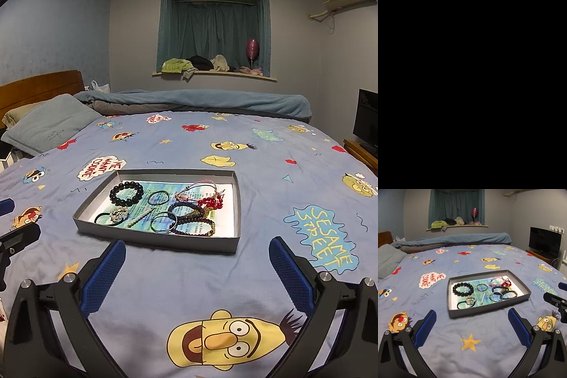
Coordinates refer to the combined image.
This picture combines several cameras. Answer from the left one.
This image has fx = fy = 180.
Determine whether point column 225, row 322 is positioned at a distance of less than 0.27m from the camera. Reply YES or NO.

YES

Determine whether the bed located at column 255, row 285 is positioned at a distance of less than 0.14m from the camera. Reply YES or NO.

NO

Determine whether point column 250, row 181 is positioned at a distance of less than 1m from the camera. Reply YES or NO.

YES

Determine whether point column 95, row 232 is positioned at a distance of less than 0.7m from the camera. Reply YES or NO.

YES

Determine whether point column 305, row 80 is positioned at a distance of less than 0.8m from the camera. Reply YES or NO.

NO

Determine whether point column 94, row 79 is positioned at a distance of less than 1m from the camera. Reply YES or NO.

NO

